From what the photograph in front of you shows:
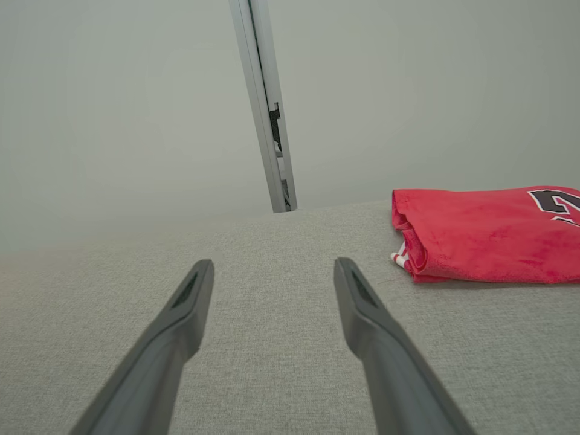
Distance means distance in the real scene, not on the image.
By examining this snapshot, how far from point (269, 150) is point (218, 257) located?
0.427 m

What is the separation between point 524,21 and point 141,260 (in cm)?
79.6

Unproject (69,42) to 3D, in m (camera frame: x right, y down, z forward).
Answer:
(-0.476, -0.379, 0.626)

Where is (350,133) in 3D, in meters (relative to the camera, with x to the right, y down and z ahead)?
(0.134, -0.189, 0.705)

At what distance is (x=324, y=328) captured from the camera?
23.5cm

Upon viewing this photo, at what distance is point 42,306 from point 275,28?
2.054ft

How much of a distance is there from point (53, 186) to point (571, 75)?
1.225 meters

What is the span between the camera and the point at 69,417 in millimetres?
192

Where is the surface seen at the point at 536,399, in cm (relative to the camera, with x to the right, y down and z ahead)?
(14.7, 10.8, 17.3)

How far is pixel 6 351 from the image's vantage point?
0.257 meters

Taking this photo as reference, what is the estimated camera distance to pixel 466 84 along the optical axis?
0.651 meters

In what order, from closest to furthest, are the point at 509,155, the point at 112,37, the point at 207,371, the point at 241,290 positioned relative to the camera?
the point at 207,371, the point at 241,290, the point at 112,37, the point at 509,155

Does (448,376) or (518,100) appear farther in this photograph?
(518,100)

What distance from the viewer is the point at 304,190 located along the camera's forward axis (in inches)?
30.32

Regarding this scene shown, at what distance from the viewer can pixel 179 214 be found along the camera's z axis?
794mm

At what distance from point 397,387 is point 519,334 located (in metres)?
0.212

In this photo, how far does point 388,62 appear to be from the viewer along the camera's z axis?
2.100 ft

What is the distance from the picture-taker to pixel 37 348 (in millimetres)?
254

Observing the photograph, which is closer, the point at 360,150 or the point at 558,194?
the point at 558,194

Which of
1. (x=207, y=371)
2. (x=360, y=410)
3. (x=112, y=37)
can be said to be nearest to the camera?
(x=360, y=410)

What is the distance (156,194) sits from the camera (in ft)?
2.525

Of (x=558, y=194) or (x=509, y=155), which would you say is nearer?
(x=558, y=194)

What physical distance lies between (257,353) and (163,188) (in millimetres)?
648
